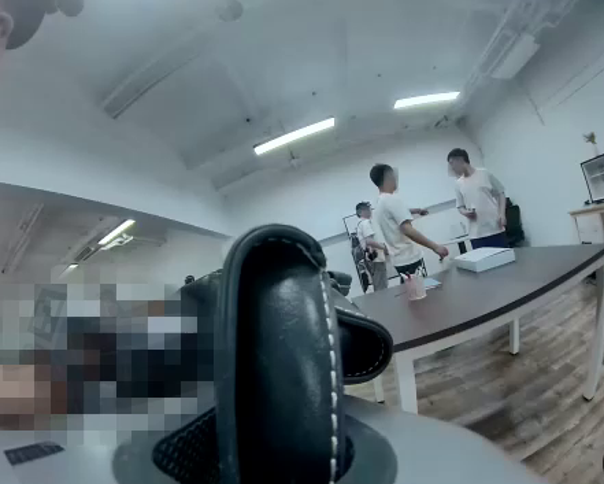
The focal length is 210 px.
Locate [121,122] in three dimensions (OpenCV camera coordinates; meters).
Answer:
(-2.088, -1.599, 1.846)

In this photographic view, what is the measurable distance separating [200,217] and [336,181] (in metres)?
2.83

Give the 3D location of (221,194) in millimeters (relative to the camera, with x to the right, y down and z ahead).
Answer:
(-1788, -1136, 4488)

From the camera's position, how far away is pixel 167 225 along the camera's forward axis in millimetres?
2537

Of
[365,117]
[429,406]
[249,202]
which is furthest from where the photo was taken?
[249,202]

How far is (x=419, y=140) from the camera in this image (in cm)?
440.1

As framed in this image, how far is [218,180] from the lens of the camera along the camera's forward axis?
13.859 ft

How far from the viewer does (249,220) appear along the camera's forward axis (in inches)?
180.43

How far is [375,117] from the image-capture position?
3.98m

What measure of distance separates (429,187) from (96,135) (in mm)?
5498

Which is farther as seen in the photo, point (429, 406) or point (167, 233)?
point (167, 233)

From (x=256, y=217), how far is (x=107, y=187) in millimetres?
3196

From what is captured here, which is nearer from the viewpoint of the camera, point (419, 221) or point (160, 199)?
point (160, 199)

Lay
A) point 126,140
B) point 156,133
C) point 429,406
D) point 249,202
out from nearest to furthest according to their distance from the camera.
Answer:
1. point 429,406
2. point 126,140
3. point 156,133
4. point 249,202

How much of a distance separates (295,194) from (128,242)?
11.915 ft

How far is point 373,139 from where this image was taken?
14.745ft

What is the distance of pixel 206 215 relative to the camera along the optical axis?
136.89 inches

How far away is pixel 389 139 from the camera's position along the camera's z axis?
176.16 inches

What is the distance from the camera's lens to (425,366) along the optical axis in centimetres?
150.6

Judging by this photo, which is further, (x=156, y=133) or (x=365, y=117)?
(x=365, y=117)

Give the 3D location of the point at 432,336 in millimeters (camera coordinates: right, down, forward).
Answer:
(381, 249, 520)

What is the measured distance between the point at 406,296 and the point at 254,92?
3.17 meters

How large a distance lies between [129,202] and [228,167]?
2.51m
